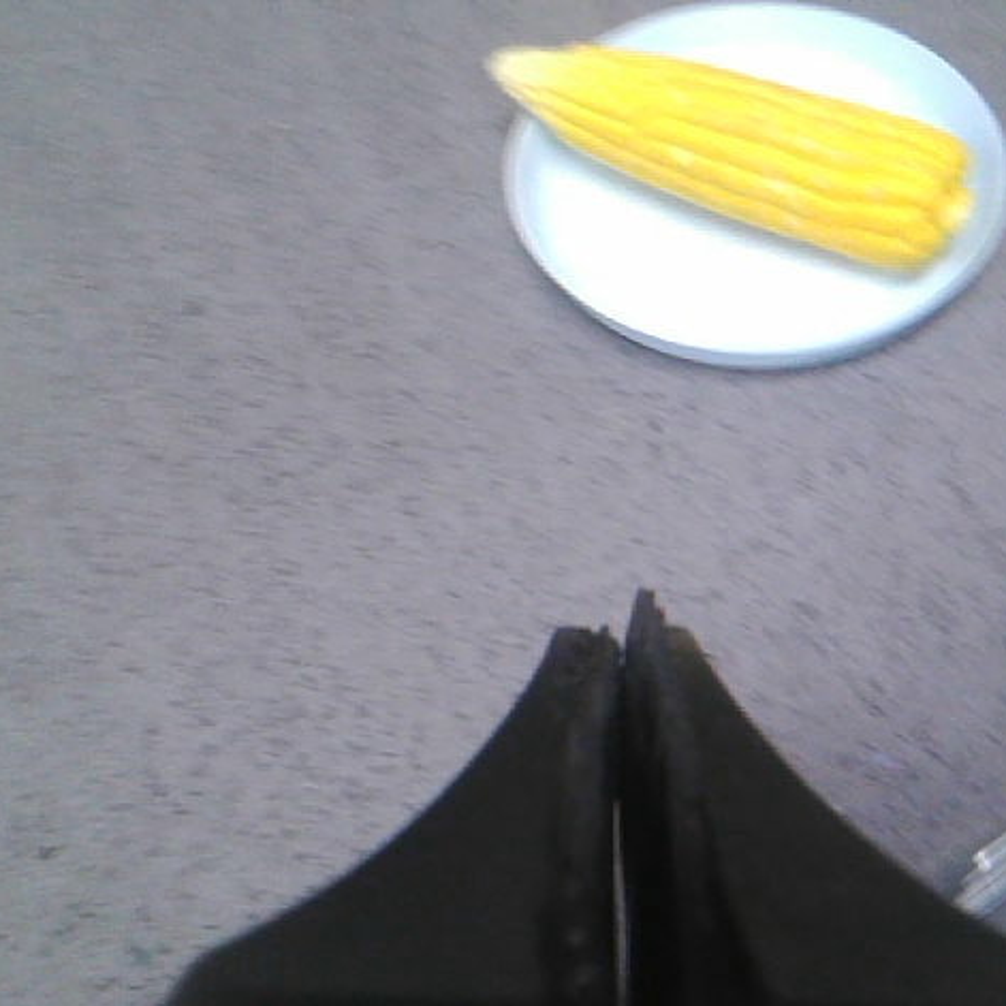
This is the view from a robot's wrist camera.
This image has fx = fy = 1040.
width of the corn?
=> 4.6 centimeters
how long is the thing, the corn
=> 18.4 centimeters
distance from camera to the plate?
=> 38.2 centimeters
